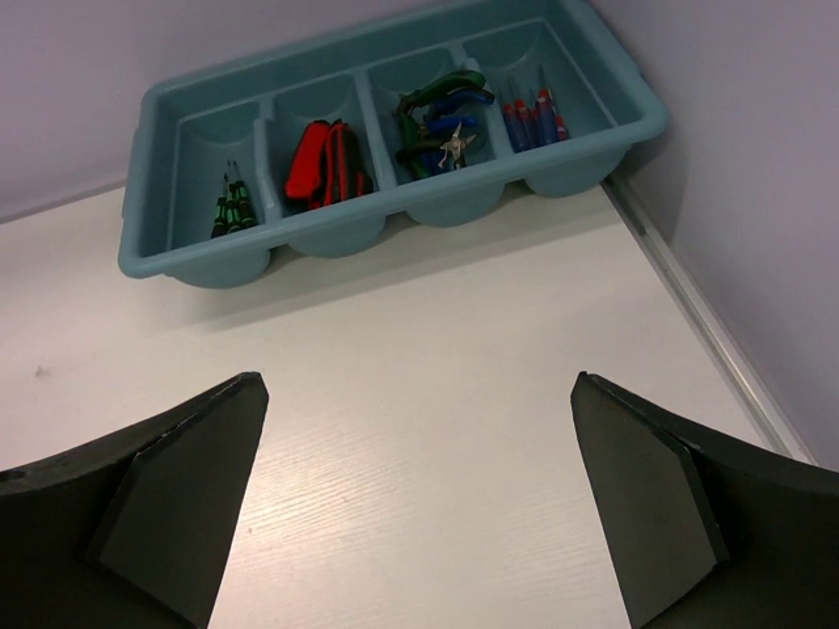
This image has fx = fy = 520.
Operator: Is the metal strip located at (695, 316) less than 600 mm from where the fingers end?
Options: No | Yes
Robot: Yes
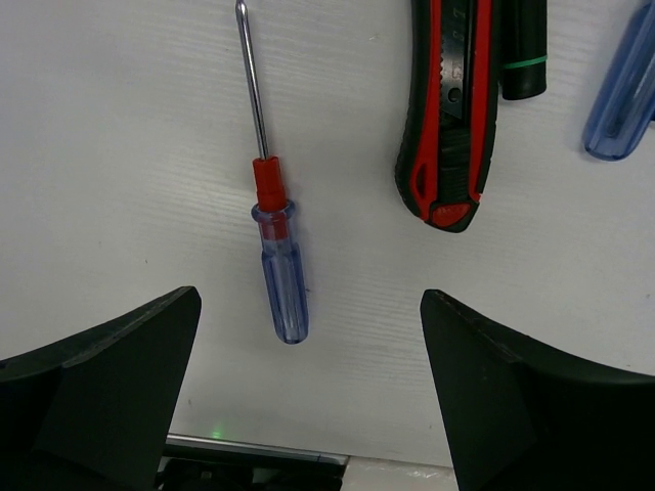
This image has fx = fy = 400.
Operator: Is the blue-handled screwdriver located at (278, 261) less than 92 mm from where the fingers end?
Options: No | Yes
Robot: Yes
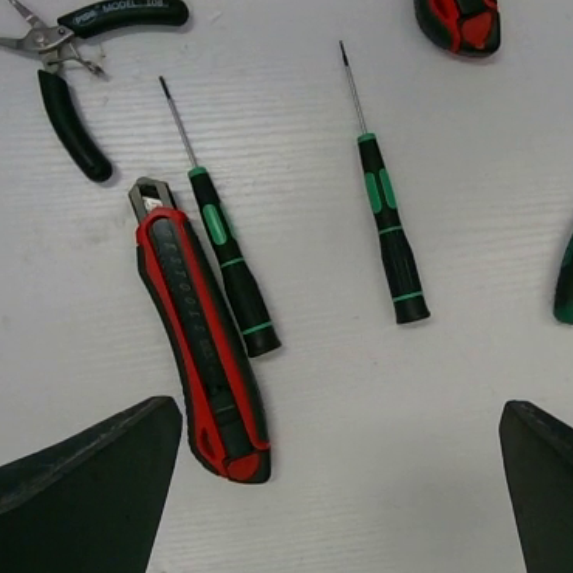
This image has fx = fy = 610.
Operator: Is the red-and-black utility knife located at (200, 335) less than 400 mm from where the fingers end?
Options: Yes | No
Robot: Yes
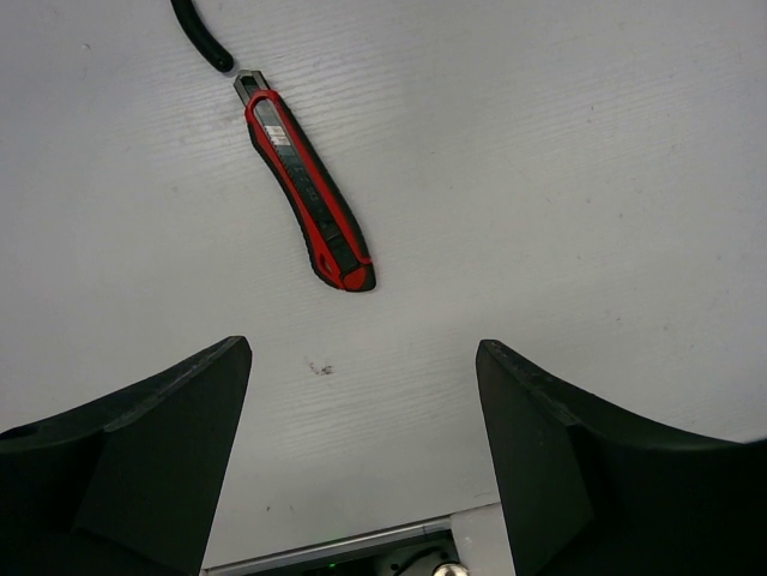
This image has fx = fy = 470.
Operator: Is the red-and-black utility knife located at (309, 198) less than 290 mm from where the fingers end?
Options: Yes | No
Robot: Yes
